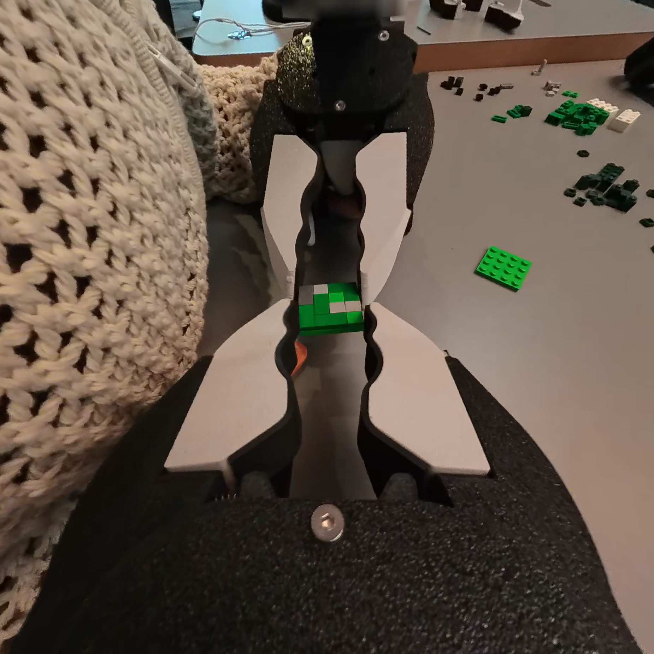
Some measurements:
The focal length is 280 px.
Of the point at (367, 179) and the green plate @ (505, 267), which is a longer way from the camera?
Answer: green plate @ (505, 267)
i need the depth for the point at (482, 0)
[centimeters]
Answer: 46
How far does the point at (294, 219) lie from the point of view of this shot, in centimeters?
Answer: 15
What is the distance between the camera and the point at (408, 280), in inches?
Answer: 8
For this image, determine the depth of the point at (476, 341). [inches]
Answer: 7
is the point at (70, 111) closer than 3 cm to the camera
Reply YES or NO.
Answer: NO
